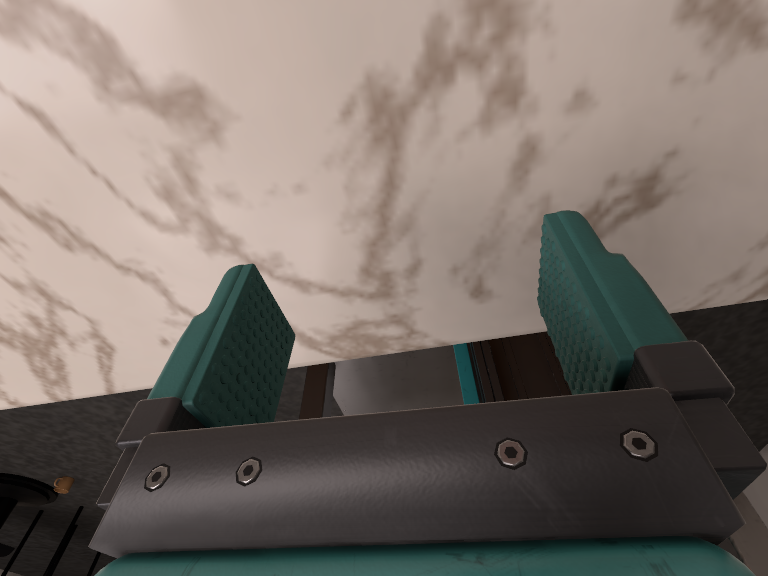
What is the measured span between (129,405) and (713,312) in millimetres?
2750

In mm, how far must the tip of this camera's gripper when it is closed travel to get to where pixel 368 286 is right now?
108

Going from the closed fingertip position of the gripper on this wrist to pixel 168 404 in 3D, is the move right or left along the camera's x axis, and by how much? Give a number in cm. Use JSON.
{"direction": "left", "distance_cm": 5.5}

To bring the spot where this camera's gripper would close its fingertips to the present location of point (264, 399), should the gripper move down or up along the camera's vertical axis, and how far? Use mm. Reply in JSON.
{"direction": "down", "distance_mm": 37}

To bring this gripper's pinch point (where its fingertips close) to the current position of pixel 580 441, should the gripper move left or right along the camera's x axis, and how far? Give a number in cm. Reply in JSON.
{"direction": "right", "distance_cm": 2.3}

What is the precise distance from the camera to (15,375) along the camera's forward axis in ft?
0.976

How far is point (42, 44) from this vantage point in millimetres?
151

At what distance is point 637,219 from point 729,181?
43 mm

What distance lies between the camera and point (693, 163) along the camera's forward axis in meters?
0.186

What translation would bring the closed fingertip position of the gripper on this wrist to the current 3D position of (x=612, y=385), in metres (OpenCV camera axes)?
(0.041, 0.022, -0.052)

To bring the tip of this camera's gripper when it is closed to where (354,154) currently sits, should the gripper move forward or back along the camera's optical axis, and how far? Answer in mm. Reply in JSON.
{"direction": "forward", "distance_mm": 51}

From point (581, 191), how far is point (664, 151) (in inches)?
1.52

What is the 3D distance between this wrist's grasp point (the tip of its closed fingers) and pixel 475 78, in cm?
9.7

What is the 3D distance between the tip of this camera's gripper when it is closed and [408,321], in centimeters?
13.2

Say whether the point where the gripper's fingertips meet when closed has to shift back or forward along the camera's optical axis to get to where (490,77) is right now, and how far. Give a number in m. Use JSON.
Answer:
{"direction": "forward", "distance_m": 0.029}

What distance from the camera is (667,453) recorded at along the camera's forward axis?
0.175 ft

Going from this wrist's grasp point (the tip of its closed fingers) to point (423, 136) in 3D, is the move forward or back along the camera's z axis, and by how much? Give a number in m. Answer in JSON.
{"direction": "forward", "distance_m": 0.045}

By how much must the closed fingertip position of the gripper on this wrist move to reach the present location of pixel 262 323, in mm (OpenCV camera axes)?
(-45, 13, -6)

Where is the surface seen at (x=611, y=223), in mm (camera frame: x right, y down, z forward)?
(124, -35, 209)

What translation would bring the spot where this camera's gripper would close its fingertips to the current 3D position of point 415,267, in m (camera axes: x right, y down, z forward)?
(0.013, -0.011, 0.097)
